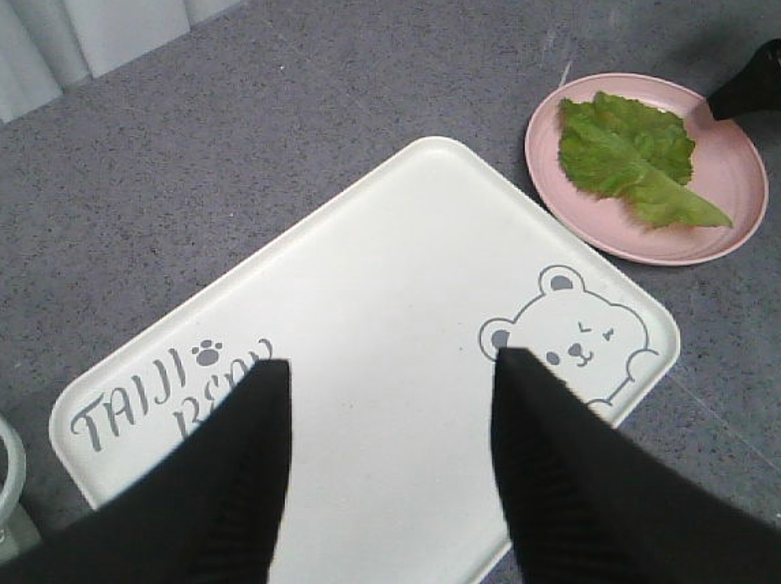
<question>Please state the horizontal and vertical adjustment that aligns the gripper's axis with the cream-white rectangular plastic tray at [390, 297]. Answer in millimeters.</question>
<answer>9 millimeters to the right, then 162 millimeters down</answer>
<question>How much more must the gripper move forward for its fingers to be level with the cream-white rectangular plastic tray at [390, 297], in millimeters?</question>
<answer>348 millimeters</answer>
